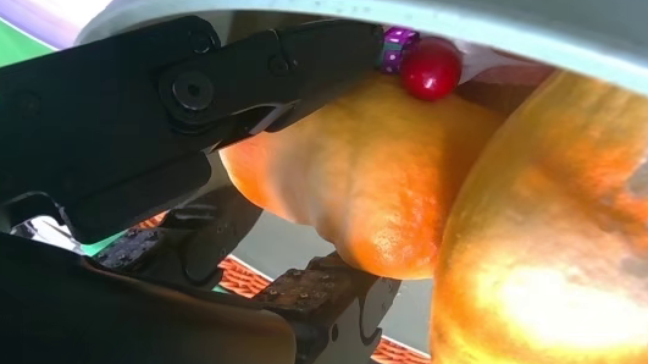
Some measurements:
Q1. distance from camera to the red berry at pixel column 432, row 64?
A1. 102 millimetres

